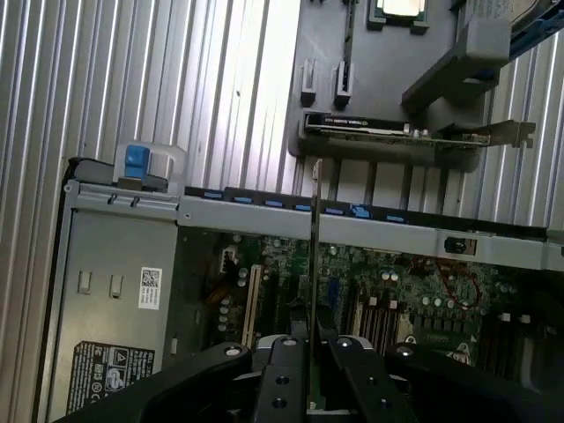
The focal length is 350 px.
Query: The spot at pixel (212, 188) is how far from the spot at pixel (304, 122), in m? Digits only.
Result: 0.123
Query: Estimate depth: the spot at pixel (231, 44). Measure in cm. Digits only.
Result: 37.8
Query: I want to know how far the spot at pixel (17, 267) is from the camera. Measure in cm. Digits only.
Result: 37.5
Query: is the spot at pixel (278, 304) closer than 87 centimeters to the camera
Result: yes
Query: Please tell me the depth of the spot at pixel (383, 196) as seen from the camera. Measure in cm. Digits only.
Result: 38.2
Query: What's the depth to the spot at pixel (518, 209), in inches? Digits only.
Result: 14.9
